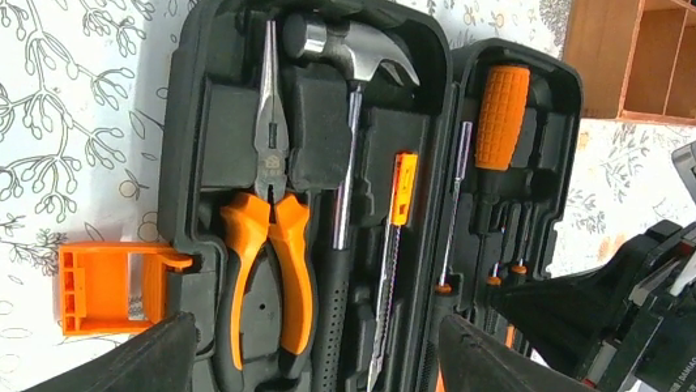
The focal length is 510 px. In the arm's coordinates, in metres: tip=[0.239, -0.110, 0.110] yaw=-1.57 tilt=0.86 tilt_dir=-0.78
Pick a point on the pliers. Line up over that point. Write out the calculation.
Pliers: pixel (269, 214)
Spot straight below the gripper: (204, 264)
Gap right in the image ≈ 0.035 m
Gap up in the image ≈ 0.014 m
Image right, in the arm's axes = (cos(yaw), sin(yaw)) = (cos(-1.57), sin(-1.57)) = (0.001, -1.000)
Image up, in the arm's axes = (-sin(yaw), cos(yaw)) = (1.000, 0.001)
Move = gap right · image right + gap up · image up = 0.035 · (0.001, -1.000) + 0.014 · (1.000, 0.001) = (0.014, -0.035) m
Target = tip + move = (0.239, -0.110) + (0.014, -0.035) = (0.253, -0.145) m
Distance to move = √(0.014² + (-0.035)²) = 0.038 m
Lined up to begin with (within 0.02 m)? 0.038 ≥ 0.02, so no
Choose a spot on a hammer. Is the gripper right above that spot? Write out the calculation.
Hammer: pixel (354, 47)
Spot straight below the gripper: (204, 264)
Gap right in the image ≈ 0.081 m
Gap up in the image ≈ 0.085 m
Image right, in the arm's axes = (cos(yaw), sin(yaw)) = (cos(-1.57), sin(-1.57)) = (0.001, -1.000)
Image up, in the arm's axes = (-sin(yaw), cos(yaw)) = (1.000, 0.001)
Move = gap right · image right + gap up · image up = 0.081 · (0.001, -1.000) + 0.085 · (1.000, 0.001) = (0.085, -0.081) m
Target = tip + move = (0.239, -0.110) + (0.085, -0.081) = (0.324, -0.191) m
Distance to move = √(0.085² + (-0.081)²) = 0.117 m
Lined up (within 0.02 m)? 0.117 ≥ 0.02, so no
